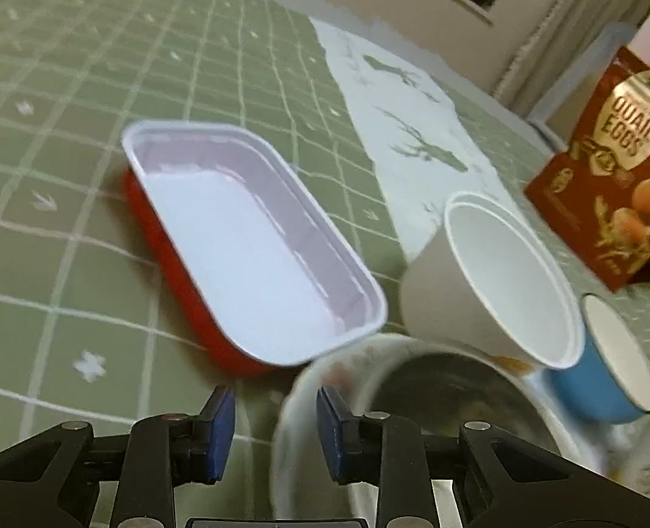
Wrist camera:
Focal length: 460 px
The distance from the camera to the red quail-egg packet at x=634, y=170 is 63.5 cm.
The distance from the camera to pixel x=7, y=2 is 36.3 cm.
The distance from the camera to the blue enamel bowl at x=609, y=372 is 32.9 cm.
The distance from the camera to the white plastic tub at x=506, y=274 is 36.5 cm.
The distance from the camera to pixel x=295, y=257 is 30.4 cm.
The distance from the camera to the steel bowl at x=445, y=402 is 21.7 cm.
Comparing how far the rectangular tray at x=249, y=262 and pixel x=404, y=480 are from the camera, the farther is the rectangular tray at x=249, y=262.
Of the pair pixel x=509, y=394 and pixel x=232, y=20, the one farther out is pixel x=232, y=20.
